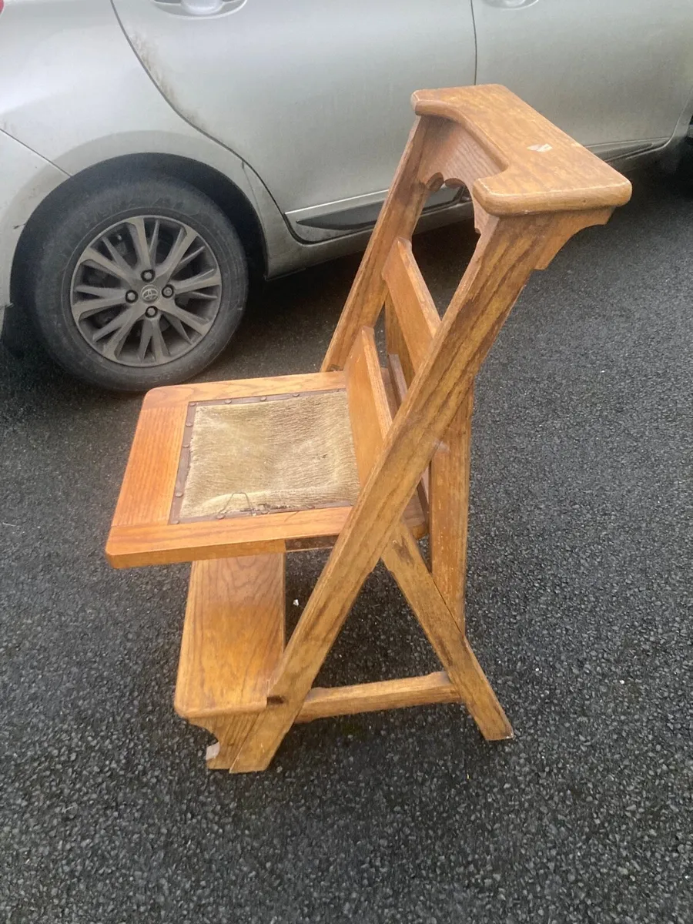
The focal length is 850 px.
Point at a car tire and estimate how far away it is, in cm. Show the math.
Pixel: (134, 295)
Edge pixels: (32, 317), (241, 246)
Apparent size = √((241 − 32)² + (317 − 246)²) = 221 px
Actual size ≈ 56.6 cm
Distance from the camera = focal length × actual size / apparent size = 850 × 56.6 / 221 = 217.7 cm
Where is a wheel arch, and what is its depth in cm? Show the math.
Pixel: (132, 170)
Edge pixels: (31, 216), (245, 195)
Apparent size = √((245 − 31)² + (216 − 195)²) = 215 px
Actual size ≈ 53.6 cm
Distance from the camera = focal length × actual size / apparent size = 850 × 53.6 / 215 = 211.9 cm
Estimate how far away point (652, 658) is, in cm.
168.1
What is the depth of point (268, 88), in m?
2.075
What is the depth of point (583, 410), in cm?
230.1
